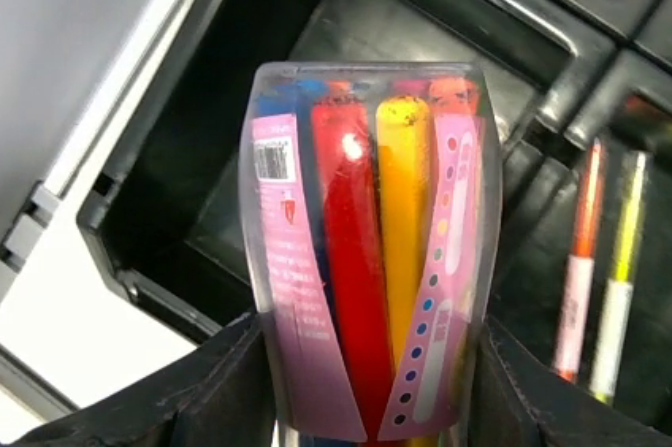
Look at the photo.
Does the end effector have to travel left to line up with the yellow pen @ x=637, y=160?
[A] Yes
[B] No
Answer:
[B] No
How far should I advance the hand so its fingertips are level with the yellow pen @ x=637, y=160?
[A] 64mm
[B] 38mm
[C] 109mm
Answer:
[C] 109mm
